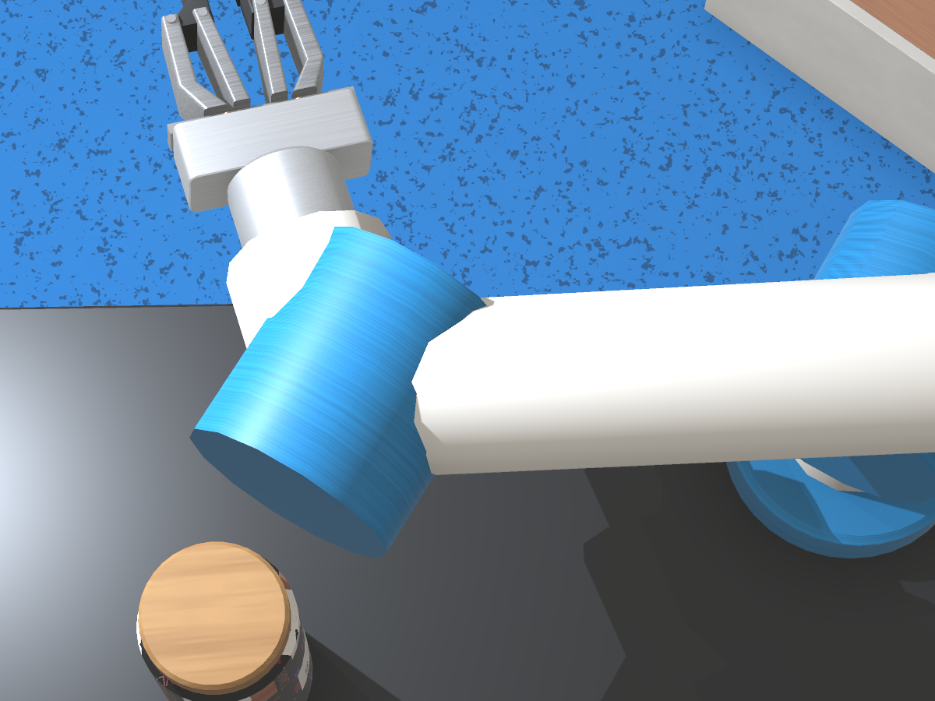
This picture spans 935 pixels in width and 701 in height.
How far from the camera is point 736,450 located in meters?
0.948

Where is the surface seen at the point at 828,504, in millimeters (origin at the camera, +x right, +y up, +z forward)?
(186, -79, 1167)

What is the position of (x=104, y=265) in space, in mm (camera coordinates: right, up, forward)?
(-330, 77, 2057)

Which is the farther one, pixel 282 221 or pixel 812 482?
pixel 812 482

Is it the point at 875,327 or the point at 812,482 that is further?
the point at 812,482

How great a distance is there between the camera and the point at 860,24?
77.23 inches

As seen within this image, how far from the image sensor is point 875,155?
2.099m

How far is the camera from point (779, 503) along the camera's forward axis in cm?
116.7

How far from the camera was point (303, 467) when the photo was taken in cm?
92.2

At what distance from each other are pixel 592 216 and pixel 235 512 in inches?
36.69

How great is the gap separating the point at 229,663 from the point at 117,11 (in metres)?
1.226

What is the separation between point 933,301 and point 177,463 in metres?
0.451

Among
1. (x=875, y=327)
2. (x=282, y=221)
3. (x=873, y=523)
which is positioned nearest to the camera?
(x=875, y=327)

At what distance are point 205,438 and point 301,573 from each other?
0.797ft

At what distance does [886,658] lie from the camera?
3.858 ft

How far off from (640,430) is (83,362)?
401mm

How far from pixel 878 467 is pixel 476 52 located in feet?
3.727

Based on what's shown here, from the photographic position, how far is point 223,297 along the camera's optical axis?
2047mm

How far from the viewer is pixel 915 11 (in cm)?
213.5

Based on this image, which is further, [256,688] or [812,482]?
[812,482]

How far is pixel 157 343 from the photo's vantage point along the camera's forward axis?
123.1 cm

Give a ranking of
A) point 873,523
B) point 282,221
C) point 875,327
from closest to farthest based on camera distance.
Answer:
point 875,327 < point 282,221 < point 873,523

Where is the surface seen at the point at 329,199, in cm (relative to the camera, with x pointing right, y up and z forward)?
(-6.1, 6.7, 100.2)
